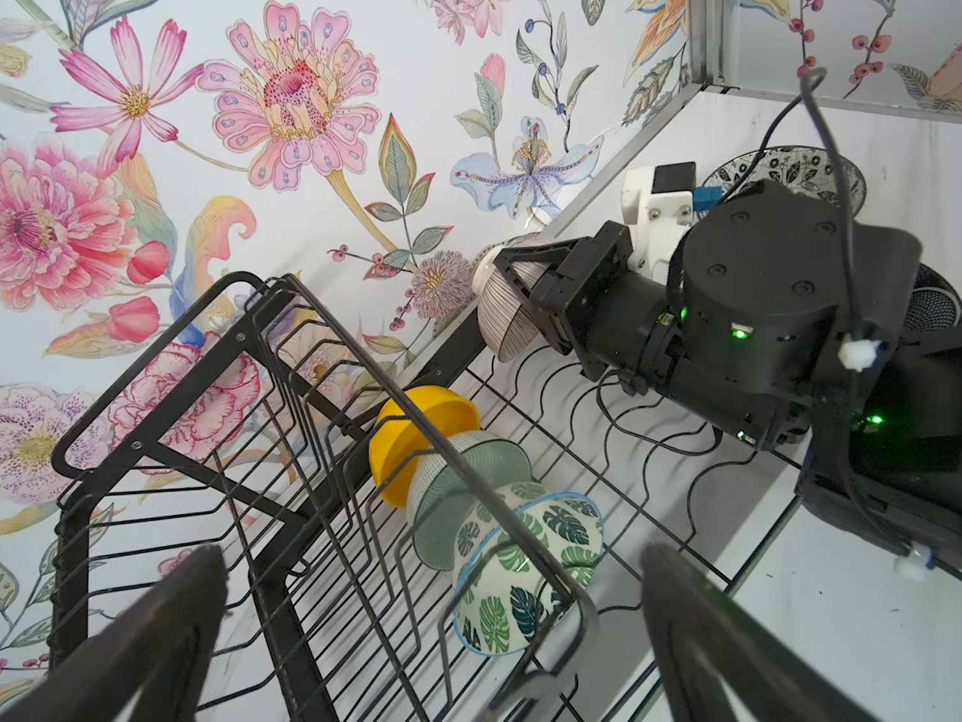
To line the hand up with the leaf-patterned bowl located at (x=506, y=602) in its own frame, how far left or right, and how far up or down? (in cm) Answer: 4.4 centimeters to the right and 15.9 centimeters down
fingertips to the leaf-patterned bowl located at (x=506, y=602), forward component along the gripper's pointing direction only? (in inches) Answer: about 3.8 inches
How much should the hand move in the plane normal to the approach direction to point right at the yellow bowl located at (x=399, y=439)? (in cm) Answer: 2.5 centimeters to the left and 14.7 centimeters down
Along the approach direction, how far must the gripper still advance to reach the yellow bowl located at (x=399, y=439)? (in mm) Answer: about 216 millimeters
